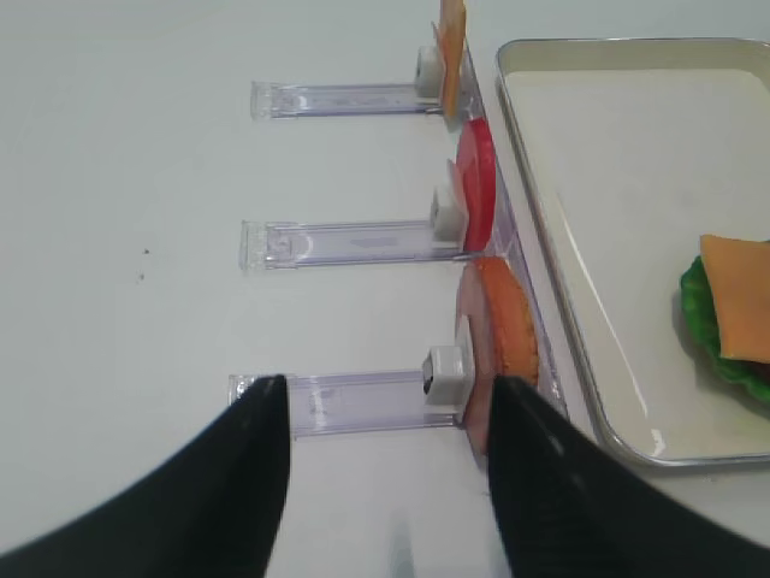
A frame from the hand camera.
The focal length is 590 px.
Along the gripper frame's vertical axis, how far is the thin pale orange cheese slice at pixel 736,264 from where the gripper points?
It's 56 millimetres down.
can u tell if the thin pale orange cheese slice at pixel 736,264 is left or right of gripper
That's right.
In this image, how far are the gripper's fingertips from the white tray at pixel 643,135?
422 millimetres in a straight line.
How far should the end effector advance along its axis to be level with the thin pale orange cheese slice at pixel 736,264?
215 millimetres in the pointing direction.
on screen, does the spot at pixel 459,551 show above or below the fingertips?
The spot at pixel 459,551 appears below the fingertips in the picture.
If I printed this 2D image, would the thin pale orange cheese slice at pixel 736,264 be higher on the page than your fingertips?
Yes.
